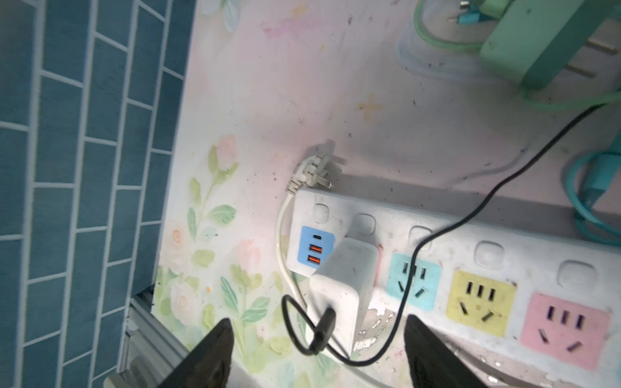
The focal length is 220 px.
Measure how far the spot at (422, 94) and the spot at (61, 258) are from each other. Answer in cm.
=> Straight line: 50.0cm.
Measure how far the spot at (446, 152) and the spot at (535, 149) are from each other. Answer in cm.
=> Straight line: 5.5cm.
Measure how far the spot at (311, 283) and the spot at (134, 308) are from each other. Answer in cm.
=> Straight line: 45.6cm.
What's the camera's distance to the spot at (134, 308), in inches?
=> About 16.1in from the camera.
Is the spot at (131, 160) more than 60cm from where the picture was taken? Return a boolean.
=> false
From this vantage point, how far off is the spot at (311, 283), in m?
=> 0.135m, roughly.
